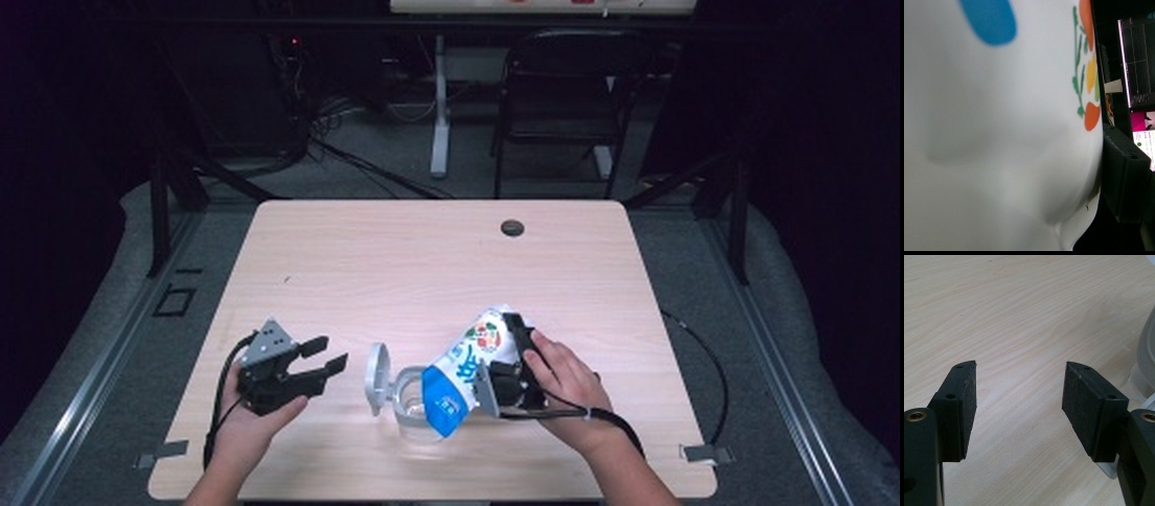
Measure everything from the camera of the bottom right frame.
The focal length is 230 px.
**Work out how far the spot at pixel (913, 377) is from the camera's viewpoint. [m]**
0.227 metres.

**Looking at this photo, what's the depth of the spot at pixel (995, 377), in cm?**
24.5 centimetres.

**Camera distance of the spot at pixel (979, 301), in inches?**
13.0 inches.

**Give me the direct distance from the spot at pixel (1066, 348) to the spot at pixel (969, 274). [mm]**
223 millimetres.

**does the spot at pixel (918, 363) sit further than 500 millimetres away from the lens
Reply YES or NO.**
NO.

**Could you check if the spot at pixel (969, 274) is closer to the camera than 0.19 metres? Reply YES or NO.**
NO.

